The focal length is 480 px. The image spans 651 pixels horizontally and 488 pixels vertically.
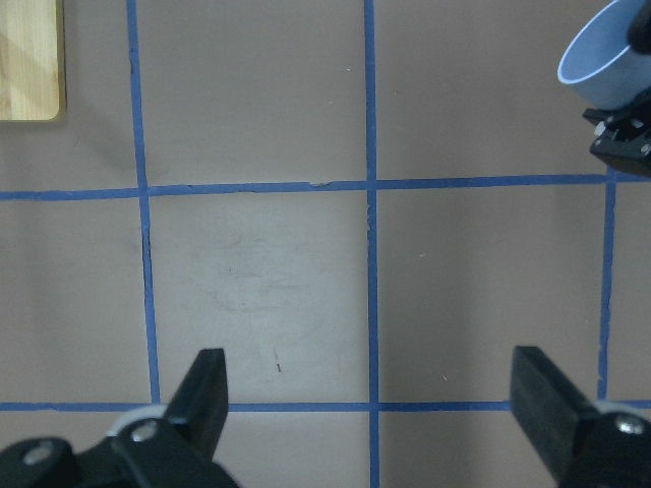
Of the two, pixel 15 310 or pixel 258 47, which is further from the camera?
pixel 15 310

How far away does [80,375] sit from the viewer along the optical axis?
52.3cm

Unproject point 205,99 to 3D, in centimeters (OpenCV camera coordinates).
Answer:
(-13.0, -14.6, 48.6)

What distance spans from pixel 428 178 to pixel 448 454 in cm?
29.8

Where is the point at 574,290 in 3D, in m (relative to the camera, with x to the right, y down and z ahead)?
(0.247, 0.049, 0.489)

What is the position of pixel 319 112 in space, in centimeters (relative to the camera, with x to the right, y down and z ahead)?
(-1.4, -13.2, 48.2)

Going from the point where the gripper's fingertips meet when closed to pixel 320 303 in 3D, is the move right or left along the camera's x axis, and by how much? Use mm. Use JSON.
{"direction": "left", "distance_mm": 25}

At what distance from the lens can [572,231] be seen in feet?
1.583

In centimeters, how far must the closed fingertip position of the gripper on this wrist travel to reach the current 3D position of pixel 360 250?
33.7

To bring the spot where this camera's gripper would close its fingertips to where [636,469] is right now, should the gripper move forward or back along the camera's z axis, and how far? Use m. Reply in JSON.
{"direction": "back", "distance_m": 0.075}

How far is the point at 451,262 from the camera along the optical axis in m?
0.492

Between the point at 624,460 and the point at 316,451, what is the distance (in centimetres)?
47.8

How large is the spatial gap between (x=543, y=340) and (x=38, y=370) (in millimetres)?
548

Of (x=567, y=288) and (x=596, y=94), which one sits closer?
(x=596, y=94)

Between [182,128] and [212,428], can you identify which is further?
[182,128]

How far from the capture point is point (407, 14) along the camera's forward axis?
468mm

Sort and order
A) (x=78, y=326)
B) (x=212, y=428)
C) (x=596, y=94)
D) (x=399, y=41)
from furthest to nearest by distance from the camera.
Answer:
(x=78, y=326), (x=399, y=41), (x=596, y=94), (x=212, y=428)

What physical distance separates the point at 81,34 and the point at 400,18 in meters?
0.323

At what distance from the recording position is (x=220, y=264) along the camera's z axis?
50.3cm

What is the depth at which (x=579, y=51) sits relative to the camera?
36.3 cm

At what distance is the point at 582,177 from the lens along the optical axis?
0.477m

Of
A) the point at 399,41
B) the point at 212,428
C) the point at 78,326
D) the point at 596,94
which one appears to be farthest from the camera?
the point at 78,326

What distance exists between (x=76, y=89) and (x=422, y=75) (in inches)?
13.94

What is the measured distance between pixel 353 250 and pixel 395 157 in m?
0.105

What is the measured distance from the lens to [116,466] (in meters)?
0.091

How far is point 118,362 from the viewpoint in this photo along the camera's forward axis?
0.520m

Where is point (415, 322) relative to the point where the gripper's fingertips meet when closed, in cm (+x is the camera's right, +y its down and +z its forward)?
(7.4, 4.6, 34.1)
